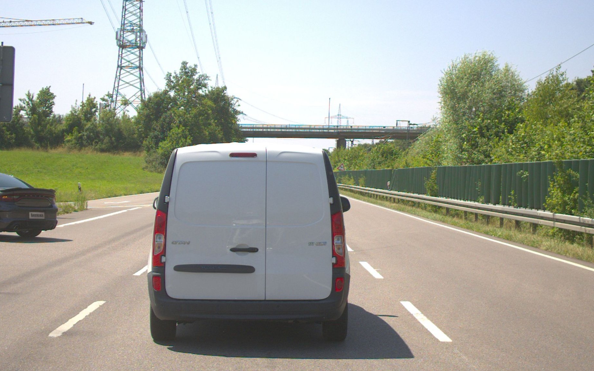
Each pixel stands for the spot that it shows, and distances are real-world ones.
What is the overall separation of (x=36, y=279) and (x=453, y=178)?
2960 centimetres

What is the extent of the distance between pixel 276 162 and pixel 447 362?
7.00ft

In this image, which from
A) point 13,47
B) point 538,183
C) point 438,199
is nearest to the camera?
point 538,183

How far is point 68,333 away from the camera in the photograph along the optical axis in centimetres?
1026

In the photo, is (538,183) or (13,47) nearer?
(538,183)

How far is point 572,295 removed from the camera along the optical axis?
14404mm

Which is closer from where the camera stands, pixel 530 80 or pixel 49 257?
pixel 49 257

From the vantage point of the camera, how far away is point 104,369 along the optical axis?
854 centimetres

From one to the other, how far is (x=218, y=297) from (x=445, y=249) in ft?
46.8

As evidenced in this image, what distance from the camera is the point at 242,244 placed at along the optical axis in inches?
359

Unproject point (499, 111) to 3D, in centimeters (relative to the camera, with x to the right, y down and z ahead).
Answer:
(923, -334, 5044)

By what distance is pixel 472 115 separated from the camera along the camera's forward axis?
167ft

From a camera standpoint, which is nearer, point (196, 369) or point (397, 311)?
point (196, 369)

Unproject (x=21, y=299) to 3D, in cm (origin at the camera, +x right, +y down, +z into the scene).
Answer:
(-324, 133, 1305)

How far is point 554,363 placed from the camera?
898cm

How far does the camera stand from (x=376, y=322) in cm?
1129

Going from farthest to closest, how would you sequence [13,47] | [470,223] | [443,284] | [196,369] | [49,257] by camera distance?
[13,47] → [470,223] → [49,257] → [443,284] → [196,369]

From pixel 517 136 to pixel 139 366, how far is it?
126ft

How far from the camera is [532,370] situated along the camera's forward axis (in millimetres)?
8689

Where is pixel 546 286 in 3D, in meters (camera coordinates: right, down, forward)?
(3.49, 1.40, 15.51)

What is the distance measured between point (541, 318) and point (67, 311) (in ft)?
16.7

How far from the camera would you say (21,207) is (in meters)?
23.0

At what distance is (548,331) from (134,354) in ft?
13.6
